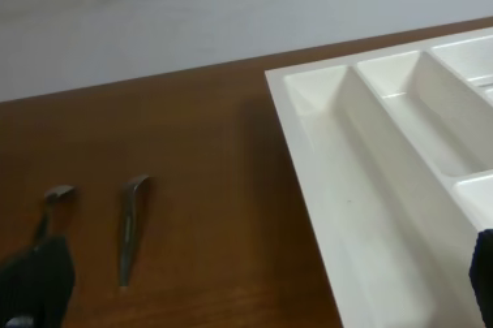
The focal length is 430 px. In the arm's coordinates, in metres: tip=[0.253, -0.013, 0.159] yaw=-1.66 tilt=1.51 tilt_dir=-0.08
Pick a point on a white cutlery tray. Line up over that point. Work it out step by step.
White cutlery tray: at (425, 167)
Spot straight below the gripper: below the image
Gap right in the image ≈ 0.089 m
Gap up in the image ≈ 0.170 m
Image right, in the arm's axes = (cos(yaw), sin(yaw)) = (cos(-1.66), sin(-1.66)) = (-0.089, -0.996)
Image up, in the arm's axes = (-sin(yaw), cos(yaw)) = (0.996, -0.089)
Move = gap right × image right + gap up × image up = 0.089 × (-0.089, -0.996) + 0.170 × (0.996, -0.089) = (0.161, -0.104) m
Goal = tip + move = (0.253, -0.013) + (0.161, -0.104) = (0.414, -0.117) m
Distance to move = √(0.161² + (-0.104)²) = 0.192 m
Lined up to begin with (within 0.02 m)? 0.192 ≥ 0.02, so no
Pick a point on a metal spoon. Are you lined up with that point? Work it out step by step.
Metal spoon: at (55, 194)
Spot straight below the gripper: below the image
Gap right in the image ≈ -0.231 m
Gap up in the image ≈ 0.236 m
Image right, in the arm's axes = (cos(yaw), sin(yaw)) = (cos(-1.66), sin(-1.66)) = (-0.089, -0.996)
Image up, in the arm's axes = (-sin(yaw), cos(yaw)) = (0.996, -0.089)
Move = gap right × image right + gap up × image up = -0.231 × (-0.089, -0.996) + 0.236 × (0.996, -0.089) = (0.256, 0.209) m
Goal = tip + move = (0.253, -0.013) + (0.256, 0.209) = (0.509, 0.196) m
Distance to move = √(0.256² + 0.209²) = 0.330 m
Lined up (within 0.02 m)? 0.330 ≥ 0.02, so no
